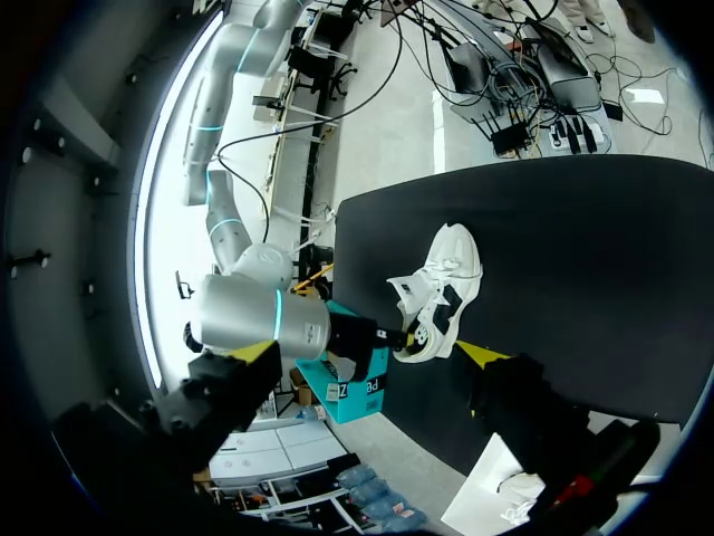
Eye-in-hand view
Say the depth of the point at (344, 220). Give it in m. 0.887 metres
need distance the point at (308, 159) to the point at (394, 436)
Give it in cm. 377.9 centimetres
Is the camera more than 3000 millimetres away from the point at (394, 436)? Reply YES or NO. NO
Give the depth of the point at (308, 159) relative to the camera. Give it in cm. 336.9 centimetres
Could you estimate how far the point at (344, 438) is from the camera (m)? 2.512 metres
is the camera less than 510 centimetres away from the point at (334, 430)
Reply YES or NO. YES
